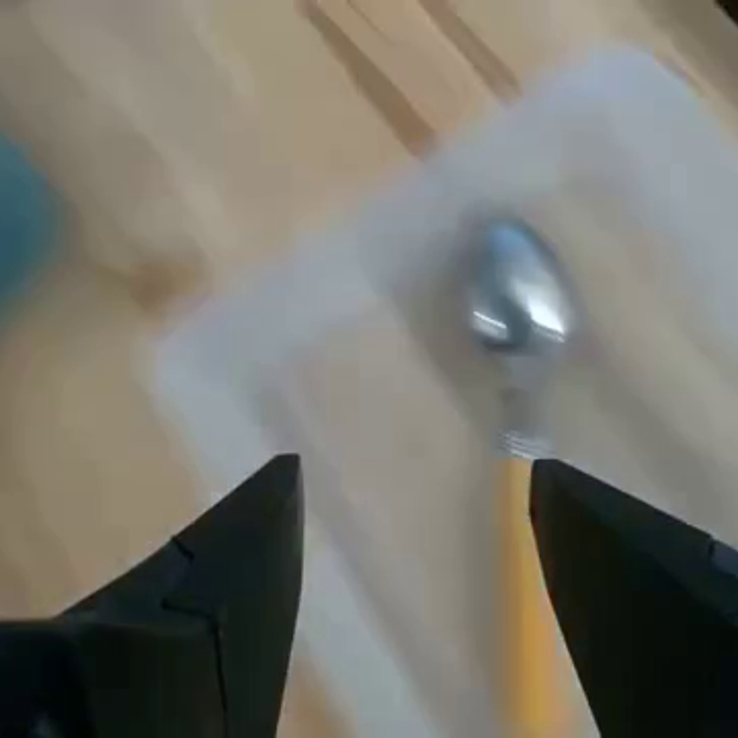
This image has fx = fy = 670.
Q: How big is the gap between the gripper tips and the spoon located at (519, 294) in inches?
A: 6.1 in
